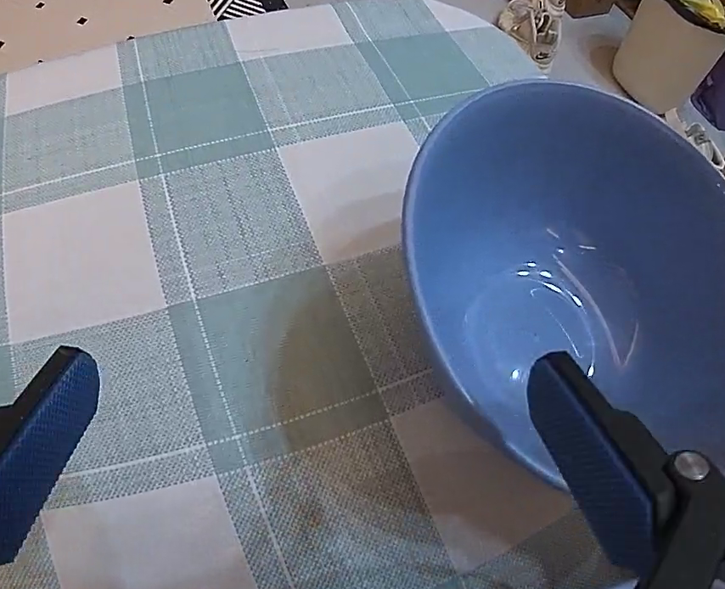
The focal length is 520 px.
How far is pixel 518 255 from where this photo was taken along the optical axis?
28.2 centimetres

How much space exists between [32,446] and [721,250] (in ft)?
0.997

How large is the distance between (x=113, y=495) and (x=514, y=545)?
19.8cm

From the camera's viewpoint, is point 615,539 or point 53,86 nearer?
point 615,539

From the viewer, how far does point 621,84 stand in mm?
1338

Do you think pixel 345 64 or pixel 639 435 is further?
pixel 345 64

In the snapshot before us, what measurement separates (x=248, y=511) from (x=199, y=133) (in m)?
0.230

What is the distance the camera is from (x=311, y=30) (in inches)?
14.73

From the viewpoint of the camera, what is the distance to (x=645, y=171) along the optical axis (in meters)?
0.253

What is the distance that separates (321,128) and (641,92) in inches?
53.85

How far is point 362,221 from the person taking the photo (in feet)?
1.003

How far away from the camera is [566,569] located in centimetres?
23.8

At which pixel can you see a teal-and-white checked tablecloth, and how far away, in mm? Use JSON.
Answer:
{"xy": [55, 213], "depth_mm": 270}

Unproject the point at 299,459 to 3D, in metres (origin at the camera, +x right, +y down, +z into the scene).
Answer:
(-0.029, 0.081, 0.243)

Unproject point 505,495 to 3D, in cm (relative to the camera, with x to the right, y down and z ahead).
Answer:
(7.5, 10.6, 25.2)

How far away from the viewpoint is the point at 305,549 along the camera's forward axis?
8.88 inches

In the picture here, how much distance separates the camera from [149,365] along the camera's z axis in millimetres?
248

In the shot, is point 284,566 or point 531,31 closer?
point 284,566
